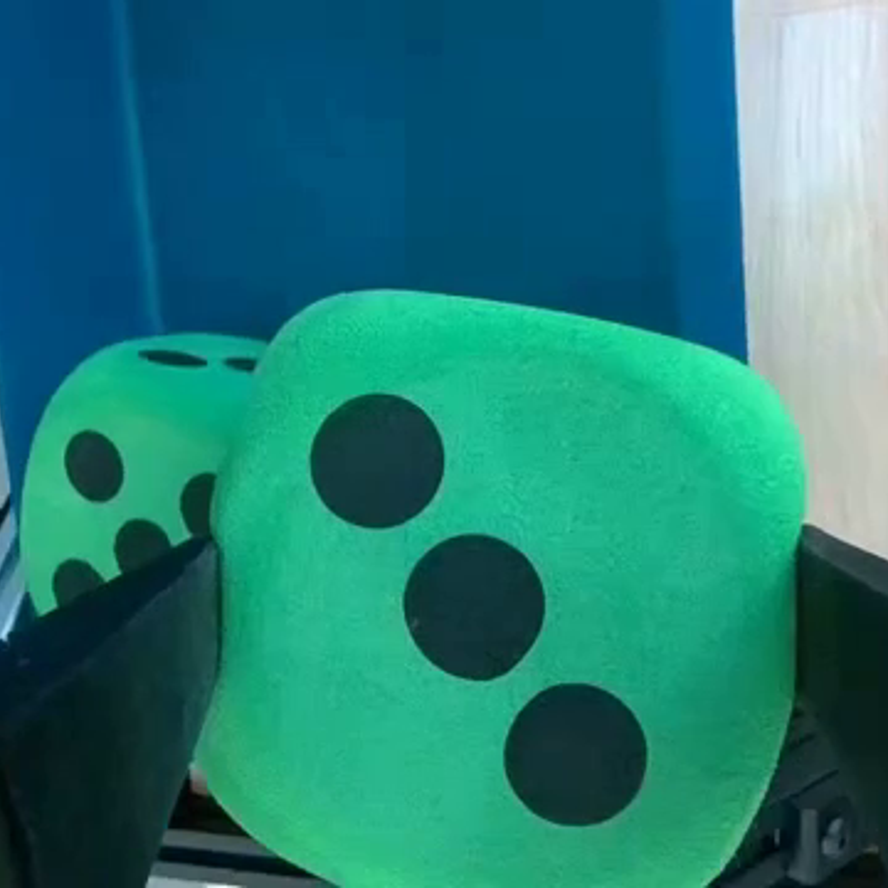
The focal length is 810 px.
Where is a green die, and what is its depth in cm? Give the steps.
Position in the image: (506, 605)
Endpoints: (225, 579), (794, 620)
Apparent span = √((794 − 225)² + (620 − 579)²) = 570 px
True span ≈ 7.0 cm
Depth = focal length × true span / apparent span = 810 × 7.0 / 570 = 9.9 cm
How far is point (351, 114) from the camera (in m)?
0.245
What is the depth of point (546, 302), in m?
0.238
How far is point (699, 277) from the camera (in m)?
0.226
